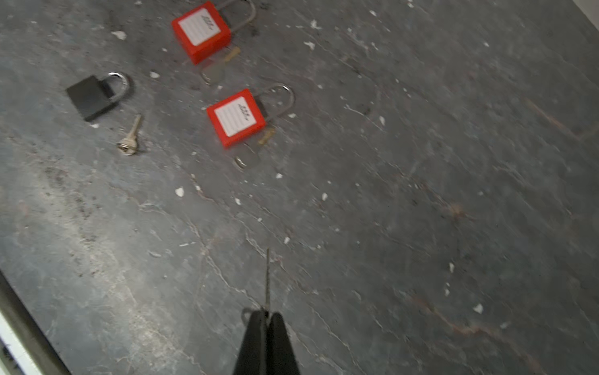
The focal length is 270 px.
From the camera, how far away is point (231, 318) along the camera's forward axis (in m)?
0.249

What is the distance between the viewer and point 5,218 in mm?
205

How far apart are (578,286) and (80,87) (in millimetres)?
557

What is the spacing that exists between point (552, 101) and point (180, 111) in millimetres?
450

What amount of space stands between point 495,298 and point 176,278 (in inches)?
12.96

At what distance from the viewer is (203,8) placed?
248mm

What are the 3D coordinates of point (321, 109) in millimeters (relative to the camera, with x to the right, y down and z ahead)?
(22, -79, 293)

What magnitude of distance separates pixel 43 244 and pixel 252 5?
29.6 centimetres

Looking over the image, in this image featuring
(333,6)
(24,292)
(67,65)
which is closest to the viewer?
(24,292)

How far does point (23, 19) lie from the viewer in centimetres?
22.1

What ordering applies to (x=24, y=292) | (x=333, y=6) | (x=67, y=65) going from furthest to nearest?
(x=333, y=6)
(x=67, y=65)
(x=24, y=292)

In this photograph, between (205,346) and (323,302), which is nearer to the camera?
(205,346)

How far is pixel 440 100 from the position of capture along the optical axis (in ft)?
1.096

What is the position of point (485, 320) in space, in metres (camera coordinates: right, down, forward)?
(0.190, 0.128, 0.318)

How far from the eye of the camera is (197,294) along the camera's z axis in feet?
0.795

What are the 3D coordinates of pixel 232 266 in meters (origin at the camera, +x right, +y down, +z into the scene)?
(-0.065, 0.068, 0.253)

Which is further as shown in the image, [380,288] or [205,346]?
[380,288]

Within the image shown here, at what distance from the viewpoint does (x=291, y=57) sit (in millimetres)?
290

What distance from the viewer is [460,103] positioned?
13.43 inches

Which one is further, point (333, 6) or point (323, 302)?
point (333, 6)

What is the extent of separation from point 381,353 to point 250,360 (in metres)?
0.255

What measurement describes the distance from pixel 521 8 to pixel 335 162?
13.02 inches

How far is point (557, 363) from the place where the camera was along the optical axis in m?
0.336
